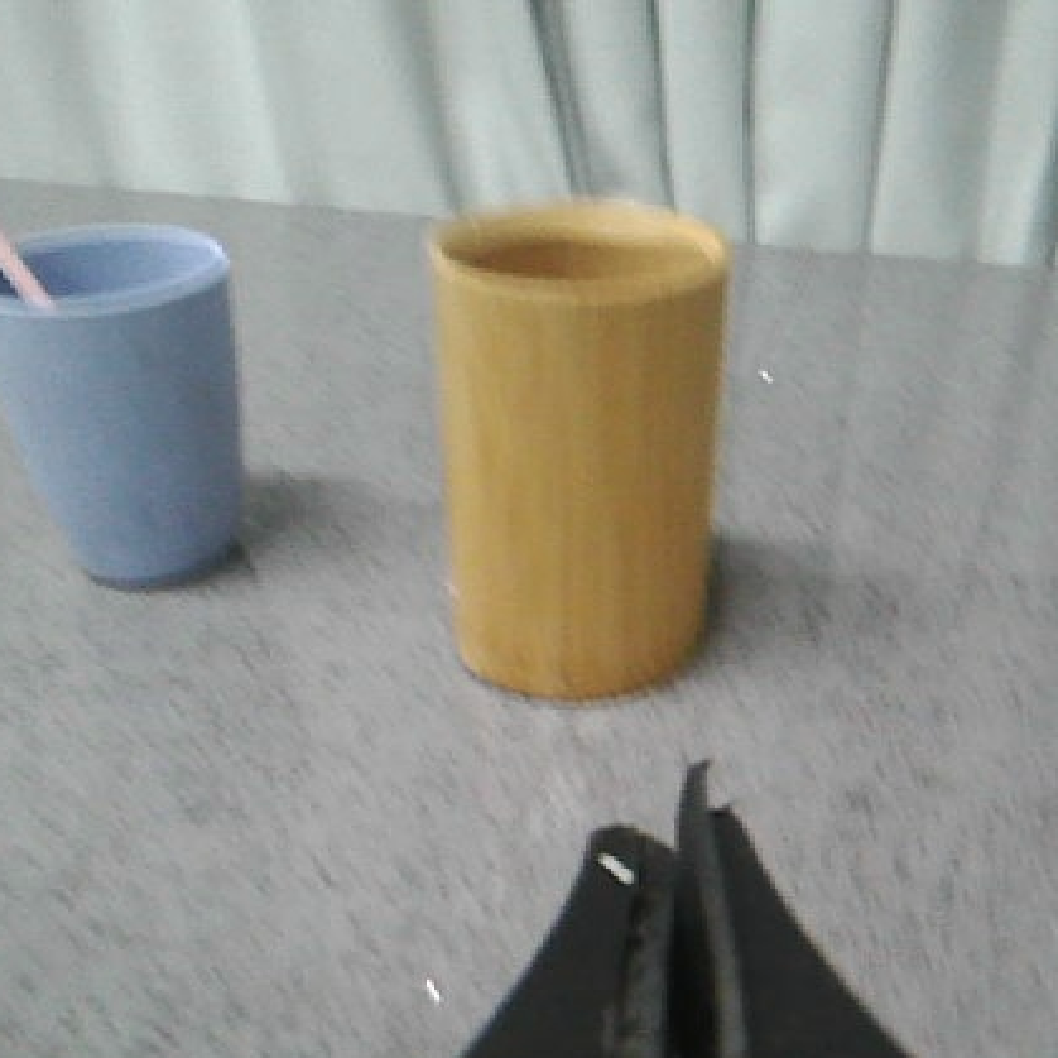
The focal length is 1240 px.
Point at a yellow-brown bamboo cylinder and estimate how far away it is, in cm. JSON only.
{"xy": [579, 309], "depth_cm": 30.4}
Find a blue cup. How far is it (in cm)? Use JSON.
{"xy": [117, 380], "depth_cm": 37.5}
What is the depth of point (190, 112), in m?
0.82
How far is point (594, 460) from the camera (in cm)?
32.6
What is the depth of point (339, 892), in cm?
30.6
